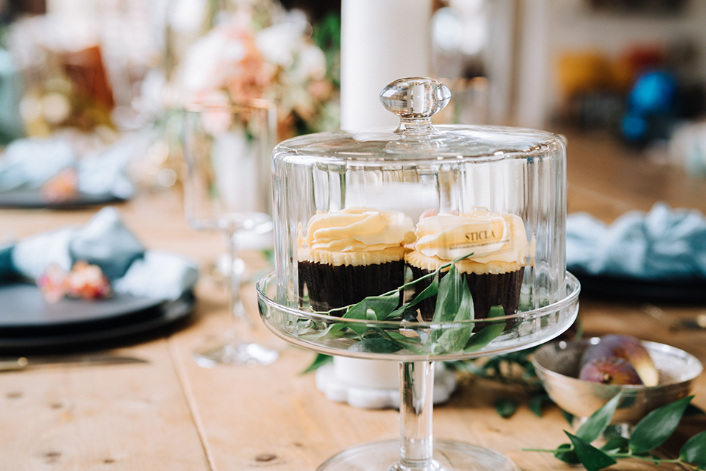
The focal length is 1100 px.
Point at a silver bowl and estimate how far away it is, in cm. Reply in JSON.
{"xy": [598, 394], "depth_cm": 77.0}
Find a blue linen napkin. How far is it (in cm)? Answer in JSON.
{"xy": [104, 255], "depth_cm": 106.6}
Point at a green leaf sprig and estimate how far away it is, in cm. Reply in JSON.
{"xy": [396, 310], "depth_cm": 66.4}
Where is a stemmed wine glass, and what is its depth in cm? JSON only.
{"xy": [230, 201], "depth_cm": 101.4}
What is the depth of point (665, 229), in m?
1.079
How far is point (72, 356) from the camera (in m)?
0.952
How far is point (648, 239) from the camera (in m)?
1.070
